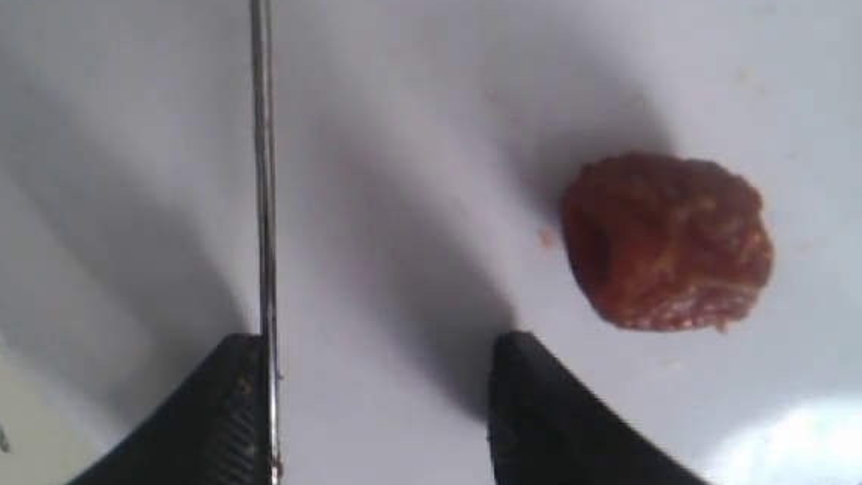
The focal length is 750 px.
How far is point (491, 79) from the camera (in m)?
0.11
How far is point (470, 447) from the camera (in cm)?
12.7
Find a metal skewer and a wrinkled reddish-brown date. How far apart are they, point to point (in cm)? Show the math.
Metal skewer: pixel (265, 157), depth ≈ 11.6 cm
Wrinkled reddish-brown date: pixel (671, 253), depth ≈ 9.2 cm
Offset across the image ≈ 5.5 cm
Depth offset = 11.6 - 9.2 = 2.4 cm
Distance = sqrt(offset across the image^2 + depth offset^2) = sqrt(5.5^2 + 2.4^2) = 6.0 cm
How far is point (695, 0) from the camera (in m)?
0.11
